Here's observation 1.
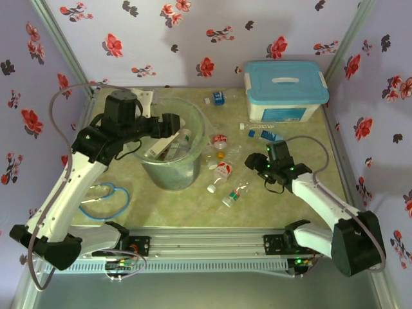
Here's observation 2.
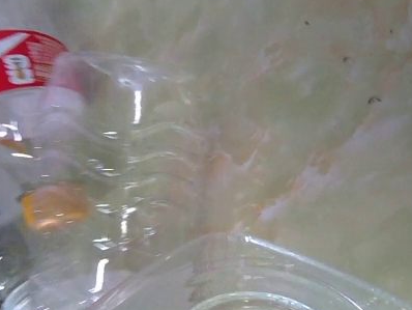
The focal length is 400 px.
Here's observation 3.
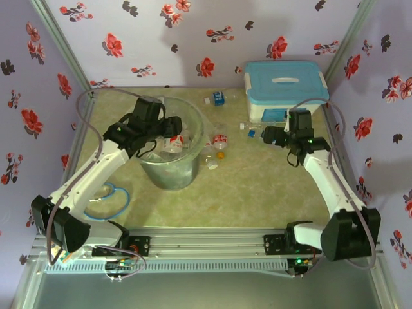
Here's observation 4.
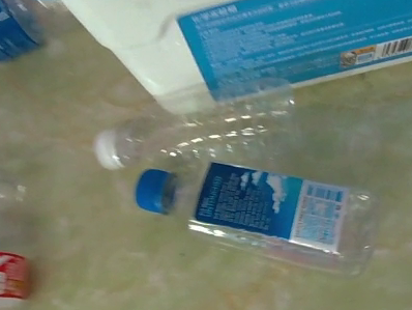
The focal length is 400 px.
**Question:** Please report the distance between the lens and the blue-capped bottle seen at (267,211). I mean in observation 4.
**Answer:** Approximately 24.1 cm

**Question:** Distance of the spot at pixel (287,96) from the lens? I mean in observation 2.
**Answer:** Approximately 16.6 cm

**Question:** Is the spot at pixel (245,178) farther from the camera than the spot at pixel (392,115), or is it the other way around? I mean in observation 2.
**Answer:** The spot at pixel (245,178)

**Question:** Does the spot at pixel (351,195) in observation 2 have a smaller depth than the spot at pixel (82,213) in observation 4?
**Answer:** Yes

